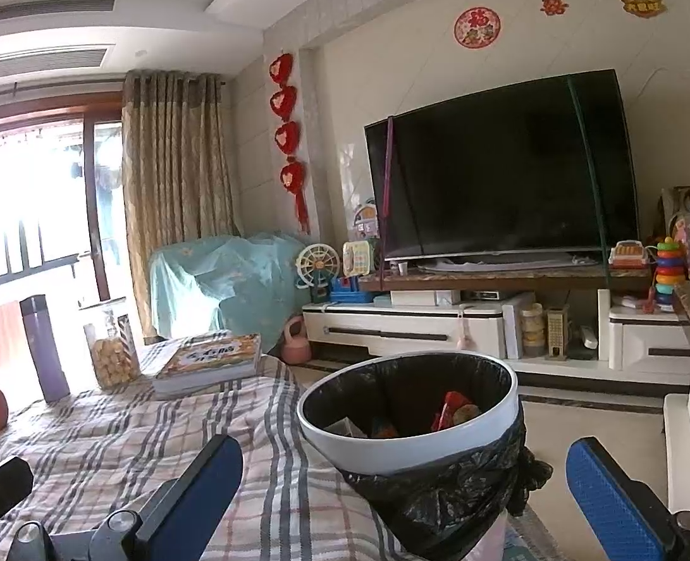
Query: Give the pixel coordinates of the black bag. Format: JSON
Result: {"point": [444, 498]}
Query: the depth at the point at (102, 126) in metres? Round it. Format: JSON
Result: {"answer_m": 2.5}
